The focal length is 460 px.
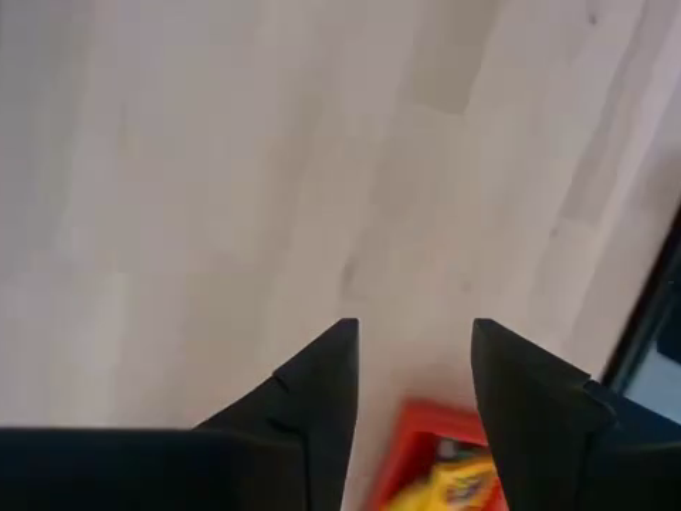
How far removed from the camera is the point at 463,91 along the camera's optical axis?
0.302m

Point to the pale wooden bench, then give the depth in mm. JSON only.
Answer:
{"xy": [197, 169], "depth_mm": 305}

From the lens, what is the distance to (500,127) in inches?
12.18

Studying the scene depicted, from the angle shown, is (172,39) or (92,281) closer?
(172,39)

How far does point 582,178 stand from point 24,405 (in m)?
0.434

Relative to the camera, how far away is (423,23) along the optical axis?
289 mm

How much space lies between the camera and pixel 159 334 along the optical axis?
0.333 metres

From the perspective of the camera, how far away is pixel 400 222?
323mm

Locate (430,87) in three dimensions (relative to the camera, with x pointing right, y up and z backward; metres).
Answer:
(0.060, 0.111, -0.300)

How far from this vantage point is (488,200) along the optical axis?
1.059ft

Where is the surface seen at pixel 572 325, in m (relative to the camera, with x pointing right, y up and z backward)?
(0.186, -0.056, -0.354)

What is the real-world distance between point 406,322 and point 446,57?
187 millimetres

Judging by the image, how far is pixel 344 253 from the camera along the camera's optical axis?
326mm

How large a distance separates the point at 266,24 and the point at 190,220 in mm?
133

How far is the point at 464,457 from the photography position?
1.107 feet

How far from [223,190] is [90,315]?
128 millimetres

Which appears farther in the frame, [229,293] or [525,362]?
[229,293]
